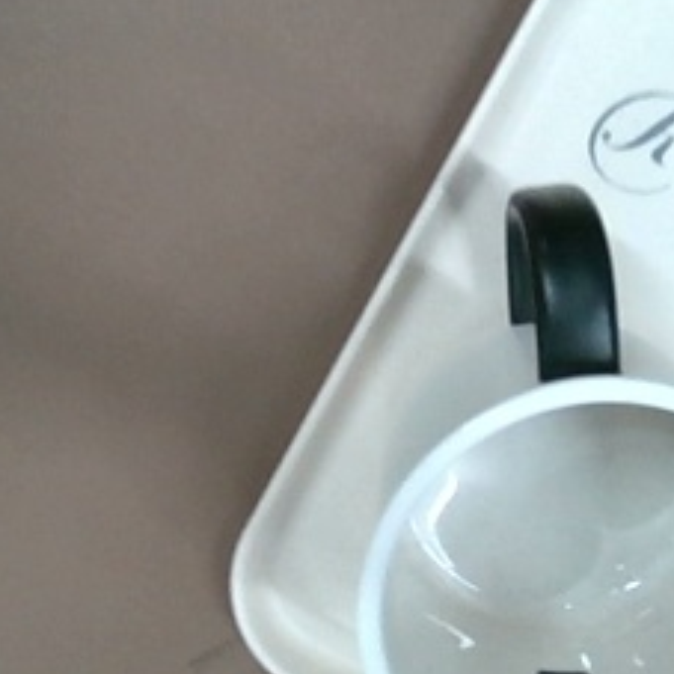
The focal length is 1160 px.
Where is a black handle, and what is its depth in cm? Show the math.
Location: (559, 241)
Opposite edges: (550, 185), (569, 374)
Span in the image = √((569 − 550)² + (374 − 185)²) = 190 px
True span ≈ 4.0 cm
Distance = focal length × true span / span in the image = 1160 × 4.0 / 190 = 24.4 cm
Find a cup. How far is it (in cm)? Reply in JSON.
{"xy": [610, 527], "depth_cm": 30.6}
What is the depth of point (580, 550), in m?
0.31
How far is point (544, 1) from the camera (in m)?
0.28
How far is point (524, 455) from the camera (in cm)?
30.2
